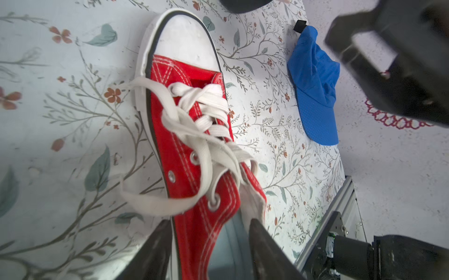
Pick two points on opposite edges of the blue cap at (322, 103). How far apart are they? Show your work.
Real span ≈ 25.8 cm
Edges: (304, 28), (333, 144)
Span in the image = sqrt((333 - 304)^2 + (144 - 28)^2) = 120 px
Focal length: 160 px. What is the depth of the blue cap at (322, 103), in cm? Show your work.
Distance = focal length * real span / span in the image = 160 * 25.8 / 120 = 34.4 cm
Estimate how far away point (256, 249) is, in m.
0.082
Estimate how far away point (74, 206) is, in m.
0.102
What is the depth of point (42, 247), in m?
0.091
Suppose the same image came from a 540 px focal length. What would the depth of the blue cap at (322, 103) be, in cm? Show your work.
Distance = focal length * real span / span in the image = 540 * 25.8 / 120 = 116.1 cm
